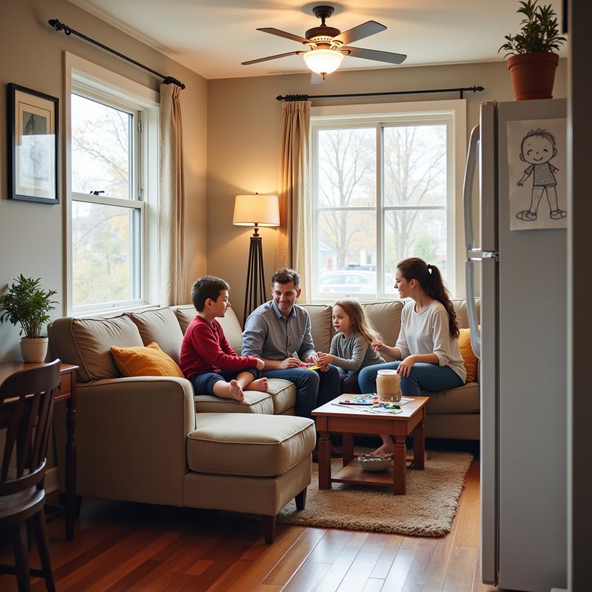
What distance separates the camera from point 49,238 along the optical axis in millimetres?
3739

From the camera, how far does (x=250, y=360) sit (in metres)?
4.05

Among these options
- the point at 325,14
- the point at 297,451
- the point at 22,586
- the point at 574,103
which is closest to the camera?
the point at 574,103

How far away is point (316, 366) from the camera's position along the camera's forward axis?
14.4ft

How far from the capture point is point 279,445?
9.65 ft

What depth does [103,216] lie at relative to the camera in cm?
448

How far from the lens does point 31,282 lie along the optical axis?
3352 millimetres

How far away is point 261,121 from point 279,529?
11.8 feet

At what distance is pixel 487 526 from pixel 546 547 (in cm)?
20

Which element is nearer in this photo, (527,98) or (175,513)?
(527,98)

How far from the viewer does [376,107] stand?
542 cm

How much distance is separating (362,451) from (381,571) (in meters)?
1.82

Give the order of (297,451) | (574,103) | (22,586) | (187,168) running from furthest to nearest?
(187,168)
(297,451)
(22,586)
(574,103)

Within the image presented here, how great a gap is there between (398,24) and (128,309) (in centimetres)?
257

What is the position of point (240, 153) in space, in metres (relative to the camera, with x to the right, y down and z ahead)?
(-0.47, -1.19, 5.73)

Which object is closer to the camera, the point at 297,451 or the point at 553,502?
the point at 553,502

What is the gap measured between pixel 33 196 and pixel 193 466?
1651 millimetres

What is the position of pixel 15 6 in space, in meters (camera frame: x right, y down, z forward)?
(-1.41, -1.46, 3.45)

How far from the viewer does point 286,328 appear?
4.53 meters

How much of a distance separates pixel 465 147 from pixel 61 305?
3.24 m

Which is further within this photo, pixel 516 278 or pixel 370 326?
pixel 370 326

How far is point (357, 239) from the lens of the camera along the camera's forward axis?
18.5 feet

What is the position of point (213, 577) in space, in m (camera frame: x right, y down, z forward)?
(-0.31, 1.07, 2.62)
